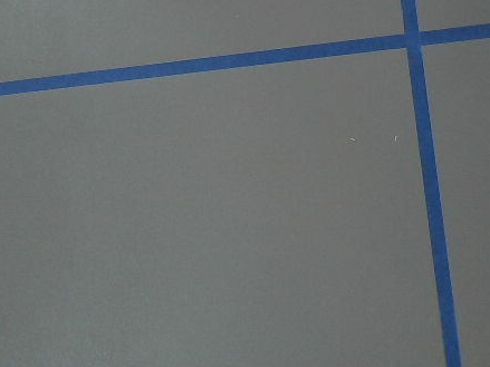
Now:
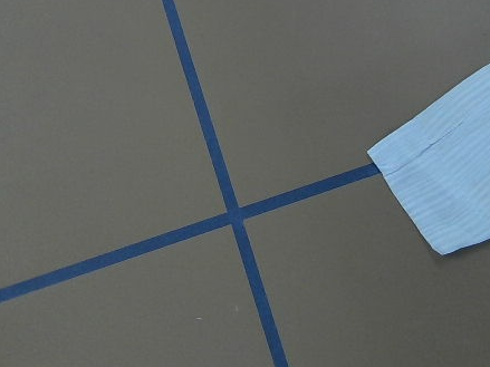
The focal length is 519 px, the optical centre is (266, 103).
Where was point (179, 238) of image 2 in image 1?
[345, 50]
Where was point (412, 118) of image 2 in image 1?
out of view
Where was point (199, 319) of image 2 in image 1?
[352, 139]
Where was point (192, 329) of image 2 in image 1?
[343, 147]
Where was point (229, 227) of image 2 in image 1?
[403, 50]
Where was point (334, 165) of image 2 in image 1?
out of view
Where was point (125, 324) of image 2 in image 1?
[273, 126]
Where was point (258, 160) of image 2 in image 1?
out of view
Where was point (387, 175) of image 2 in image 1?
out of view
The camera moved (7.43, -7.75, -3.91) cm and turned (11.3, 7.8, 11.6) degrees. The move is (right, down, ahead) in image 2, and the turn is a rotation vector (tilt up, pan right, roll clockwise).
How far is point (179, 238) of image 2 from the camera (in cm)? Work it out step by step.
In image 1: (345, 50)
Lens distortion: small
Corrected for the turn = (345, 50) rotated by (-11.3, -7.8, -11.6) degrees = (272, 145)
Disparity in x = 272 − 179 = 93 px
Pixels from centre = 272 − 266 = 6 px
Depth = (focal length × move right − pixels from centre × move ahead) / disparity = (519 × 7.43 − 6 × (-3.91)) / 93 = (3856.17 − (-23.46)) / 93 = 3879.63 / 93 = 41.7 cm
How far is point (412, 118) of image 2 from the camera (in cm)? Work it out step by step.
In image 1: out of view, so can't triangulate
Depth ≈ 43.8 cm
